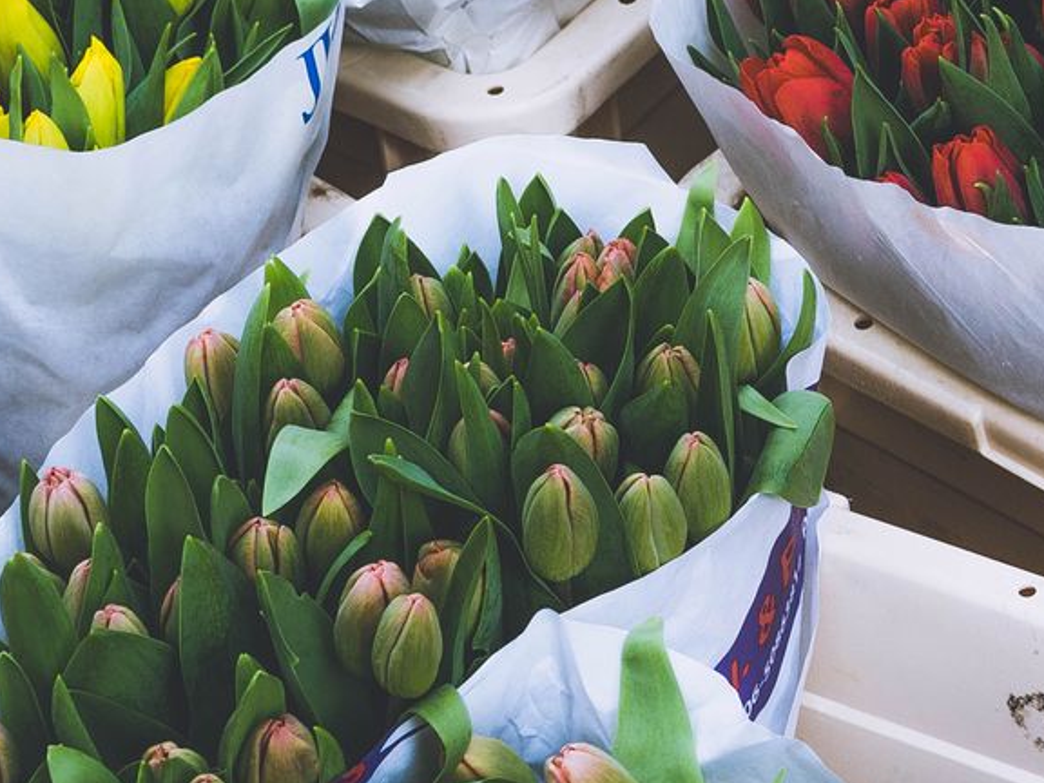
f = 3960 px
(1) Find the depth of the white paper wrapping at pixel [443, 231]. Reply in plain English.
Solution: That's 136 cm.
